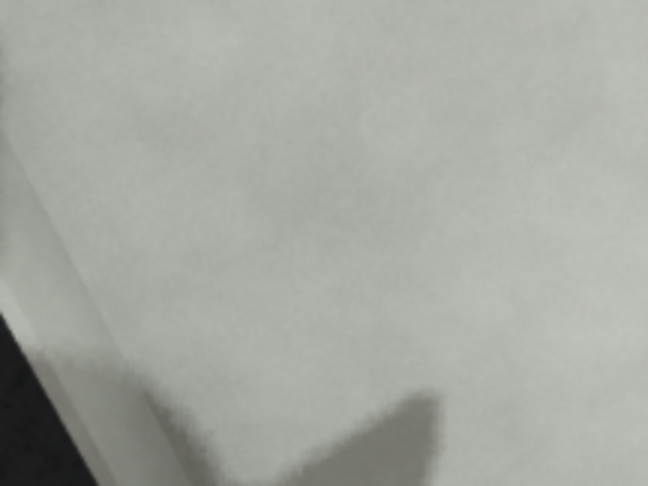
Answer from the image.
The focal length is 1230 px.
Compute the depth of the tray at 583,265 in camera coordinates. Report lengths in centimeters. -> Approx. 25.6 cm
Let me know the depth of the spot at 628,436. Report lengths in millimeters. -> Approx. 268 mm
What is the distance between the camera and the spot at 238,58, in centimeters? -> Approx. 24.9 cm
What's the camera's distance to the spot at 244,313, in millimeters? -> Approx. 266 mm
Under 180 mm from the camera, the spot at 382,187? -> No
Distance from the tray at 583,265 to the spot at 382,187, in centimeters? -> Approx. 4.5 cm
